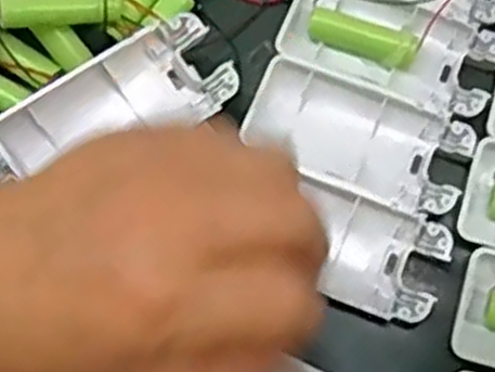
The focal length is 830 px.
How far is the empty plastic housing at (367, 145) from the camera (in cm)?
35.8
